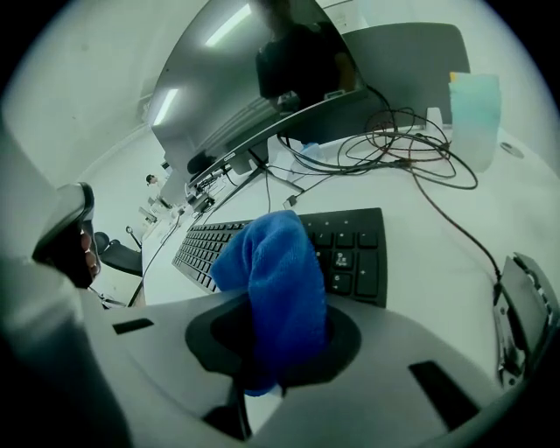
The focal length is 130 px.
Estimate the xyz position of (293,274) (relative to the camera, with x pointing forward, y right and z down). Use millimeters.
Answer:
(80, 9, 34)

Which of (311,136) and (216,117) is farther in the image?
(311,136)

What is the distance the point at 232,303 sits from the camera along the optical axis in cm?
7.4

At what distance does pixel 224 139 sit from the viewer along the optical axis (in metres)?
0.27

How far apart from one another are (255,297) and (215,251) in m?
0.15

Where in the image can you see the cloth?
(278, 278)

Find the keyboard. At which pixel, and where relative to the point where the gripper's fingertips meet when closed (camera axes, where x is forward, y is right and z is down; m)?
(350, 254), offset (-0.007, 0.066, -0.025)

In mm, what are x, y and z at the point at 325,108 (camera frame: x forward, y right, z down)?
(166, 75, -178)

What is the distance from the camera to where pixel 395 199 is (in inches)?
5.27

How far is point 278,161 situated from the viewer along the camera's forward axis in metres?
0.29

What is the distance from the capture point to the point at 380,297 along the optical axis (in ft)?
0.23

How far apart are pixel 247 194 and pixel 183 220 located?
505 millimetres

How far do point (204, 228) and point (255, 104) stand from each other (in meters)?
0.29

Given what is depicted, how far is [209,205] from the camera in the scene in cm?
49.2

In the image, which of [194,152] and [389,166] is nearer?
[389,166]

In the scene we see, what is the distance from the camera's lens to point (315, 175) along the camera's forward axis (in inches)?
10.13

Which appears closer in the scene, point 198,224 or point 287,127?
point 287,127

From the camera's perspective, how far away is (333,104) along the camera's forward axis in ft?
0.51

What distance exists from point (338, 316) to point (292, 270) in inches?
1.59
